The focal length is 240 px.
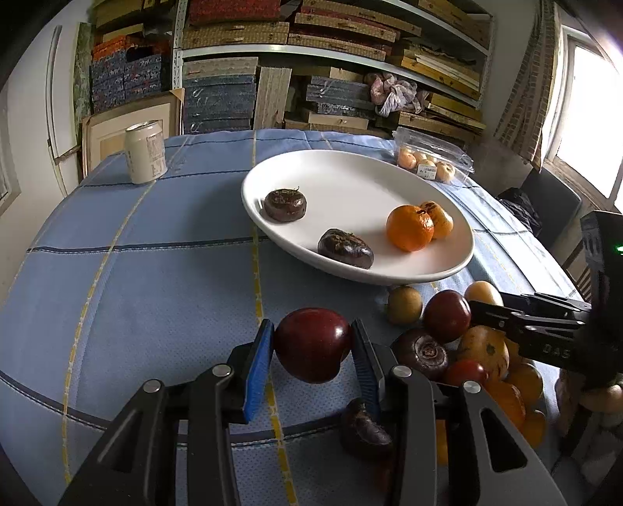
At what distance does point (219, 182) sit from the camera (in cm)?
29.2

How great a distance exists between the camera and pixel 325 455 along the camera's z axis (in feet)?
0.33

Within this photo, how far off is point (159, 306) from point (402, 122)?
137.0 cm

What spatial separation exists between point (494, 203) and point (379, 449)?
537 millimetres

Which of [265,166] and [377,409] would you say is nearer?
[377,409]

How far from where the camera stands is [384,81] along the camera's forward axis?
1.02 meters

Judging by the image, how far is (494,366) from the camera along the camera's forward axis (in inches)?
4.61

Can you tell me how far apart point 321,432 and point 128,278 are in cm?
18.9

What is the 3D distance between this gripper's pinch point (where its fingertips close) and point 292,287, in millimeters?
57

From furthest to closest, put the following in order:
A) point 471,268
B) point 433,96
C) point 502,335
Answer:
point 433,96, point 471,268, point 502,335

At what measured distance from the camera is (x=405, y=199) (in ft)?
1.00

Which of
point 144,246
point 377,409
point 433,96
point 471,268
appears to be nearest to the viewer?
point 377,409

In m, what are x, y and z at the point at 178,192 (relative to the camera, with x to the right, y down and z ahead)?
(-0.173, -0.093, 0.264)

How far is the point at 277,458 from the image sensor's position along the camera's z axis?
0.10 m

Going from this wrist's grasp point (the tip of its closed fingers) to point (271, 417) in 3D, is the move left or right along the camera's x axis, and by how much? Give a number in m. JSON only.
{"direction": "left", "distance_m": 0.023}

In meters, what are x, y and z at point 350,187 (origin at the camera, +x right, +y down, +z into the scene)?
(0.050, -0.104, 0.307)

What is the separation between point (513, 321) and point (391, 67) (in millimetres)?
1424

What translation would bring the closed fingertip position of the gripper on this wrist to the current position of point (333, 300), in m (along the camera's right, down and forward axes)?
(0.016, -0.008, 0.048)

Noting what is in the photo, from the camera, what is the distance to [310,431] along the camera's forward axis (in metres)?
0.11

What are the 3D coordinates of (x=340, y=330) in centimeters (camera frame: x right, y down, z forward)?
(1.3, 3.1, 11.0)

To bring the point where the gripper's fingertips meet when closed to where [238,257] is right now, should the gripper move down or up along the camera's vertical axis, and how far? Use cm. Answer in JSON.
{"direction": "up", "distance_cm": 4.1}

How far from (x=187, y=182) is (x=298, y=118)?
1.12 meters

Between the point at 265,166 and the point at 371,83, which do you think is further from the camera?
the point at 371,83

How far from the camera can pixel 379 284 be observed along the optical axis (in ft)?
0.54

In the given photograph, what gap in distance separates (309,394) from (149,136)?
0.35 m

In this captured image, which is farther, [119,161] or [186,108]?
[186,108]

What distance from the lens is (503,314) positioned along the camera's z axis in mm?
134
